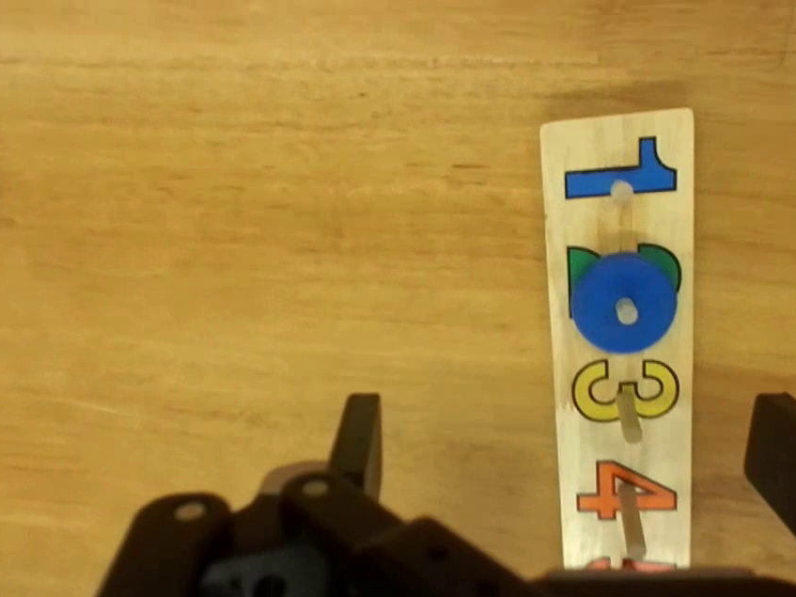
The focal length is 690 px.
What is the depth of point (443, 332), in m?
0.288
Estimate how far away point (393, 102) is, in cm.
26.1
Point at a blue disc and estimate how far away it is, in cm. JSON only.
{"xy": [621, 275], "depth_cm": 25.5}
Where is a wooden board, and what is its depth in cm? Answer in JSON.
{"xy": [617, 161], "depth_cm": 25.1}
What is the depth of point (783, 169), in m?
0.250
